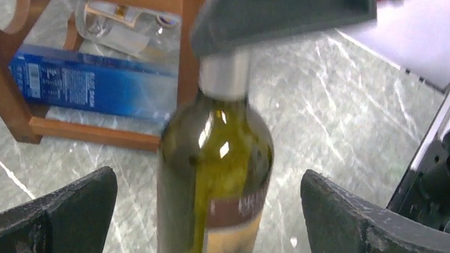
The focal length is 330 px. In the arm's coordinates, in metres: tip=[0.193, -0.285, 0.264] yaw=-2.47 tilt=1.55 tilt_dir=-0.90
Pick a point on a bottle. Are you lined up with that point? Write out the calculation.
Bottle: at (215, 147)
Where the gripper would land, going straight down: (192, 229)
Gap right in the picture ≈ 0.005 m
Gap up in the picture ≈ 0.028 m
Picture right, in the arm's axes = (cos(yaw), sin(yaw)) = (cos(-2.47), sin(-2.47)) = (-0.783, -0.622)
Picture up, in the arm's axes = (-sin(yaw), cos(yaw)) = (0.622, -0.783)
Move = gap right × picture right + gap up × picture up = 0.005 × (-0.783, -0.622) + 0.028 × (0.622, -0.783) = (0.014, -0.025) m
Goal = tip + move = (0.193, -0.285) + (0.014, -0.025) = (0.207, -0.310) m
Length of the move = √(0.014² + (-0.025)²) = 0.029 m
Lined up (within 0.02 m)? 0.029 ≥ 0.02, so no
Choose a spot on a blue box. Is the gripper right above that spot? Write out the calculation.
Blue box: at (72, 80)
Where the gripper would land, going straight down: (192, 229)
Gap right in the picture ≈ -0.146 m
Gap up in the picture ≈ 0.210 m
Picture right, in the arm's axes = (cos(yaw), sin(yaw)) = (cos(-2.47), sin(-2.47)) = (-0.783, -0.622)
Picture up, in the arm's axes = (-sin(yaw), cos(yaw)) = (0.622, -0.783)
Move = gap right × picture right + gap up × picture up = -0.146 × (-0.783, -0.622) + 0.210 × (0.622, -0.783) = (0.245, -0.074) m
Goal = tip + move = (0.193, -0.285) + (0.245, -0.074) = (0.438, -0.359) m
Length of the move = √(0.245² + (-0.074)²) = 0.256 m
Lined up (within 0.02 m)? 0.256 ≥ 0.02, so no
